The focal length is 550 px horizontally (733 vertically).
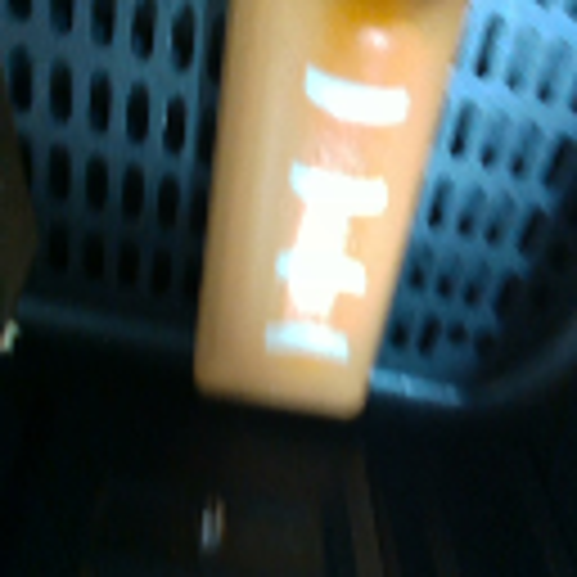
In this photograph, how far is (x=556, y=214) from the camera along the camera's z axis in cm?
18.7

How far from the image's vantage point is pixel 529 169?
0.589ft

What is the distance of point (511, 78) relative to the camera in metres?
0.17

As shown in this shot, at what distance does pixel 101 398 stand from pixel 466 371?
0.438 ft

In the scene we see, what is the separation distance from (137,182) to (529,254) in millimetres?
134

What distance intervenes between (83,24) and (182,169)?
40mm

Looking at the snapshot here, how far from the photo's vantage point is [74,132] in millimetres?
167

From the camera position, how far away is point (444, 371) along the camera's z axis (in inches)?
8.31

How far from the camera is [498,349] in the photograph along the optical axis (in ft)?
0.68

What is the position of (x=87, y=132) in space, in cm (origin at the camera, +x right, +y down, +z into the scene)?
(-6.0, -3.4, 16.7)

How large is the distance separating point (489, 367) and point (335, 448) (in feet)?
0.21

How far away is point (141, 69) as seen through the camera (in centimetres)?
16.0

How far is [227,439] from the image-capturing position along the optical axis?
7.68 inches

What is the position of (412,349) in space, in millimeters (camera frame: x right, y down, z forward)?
(45, 17, 205)

